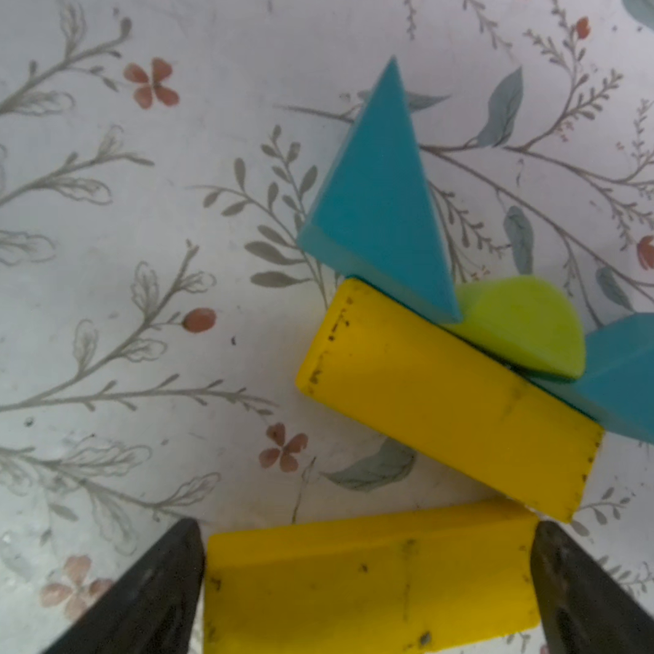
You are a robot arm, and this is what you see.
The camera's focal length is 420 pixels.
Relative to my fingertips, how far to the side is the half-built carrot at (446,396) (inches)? right by 0.8 inches
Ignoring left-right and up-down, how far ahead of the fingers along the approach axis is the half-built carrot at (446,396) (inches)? ~1.1 inches
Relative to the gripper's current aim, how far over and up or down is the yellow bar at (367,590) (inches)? left by 0.0 inches / down by 0.6 inches
